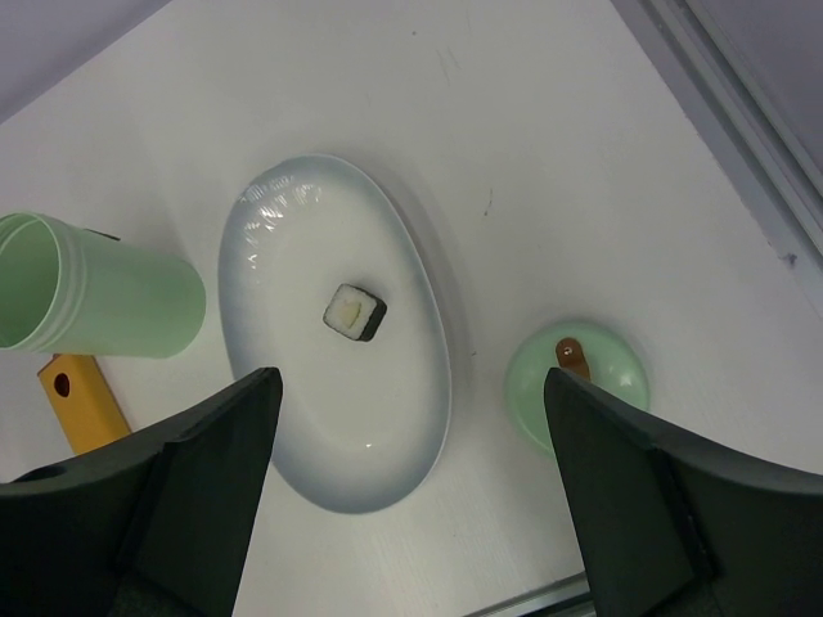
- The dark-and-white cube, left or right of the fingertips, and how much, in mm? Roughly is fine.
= 50 to the left
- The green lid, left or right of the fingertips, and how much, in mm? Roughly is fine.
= 152 to the right
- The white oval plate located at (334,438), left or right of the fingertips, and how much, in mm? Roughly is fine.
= 69 to the left
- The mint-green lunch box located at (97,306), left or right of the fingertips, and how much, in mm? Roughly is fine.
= 245 to the left
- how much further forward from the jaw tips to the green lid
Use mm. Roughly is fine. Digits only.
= 123
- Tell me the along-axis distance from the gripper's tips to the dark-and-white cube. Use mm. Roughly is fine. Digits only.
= 194
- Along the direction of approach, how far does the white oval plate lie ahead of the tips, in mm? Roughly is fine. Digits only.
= 119
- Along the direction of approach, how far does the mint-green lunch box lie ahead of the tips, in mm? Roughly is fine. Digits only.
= 173
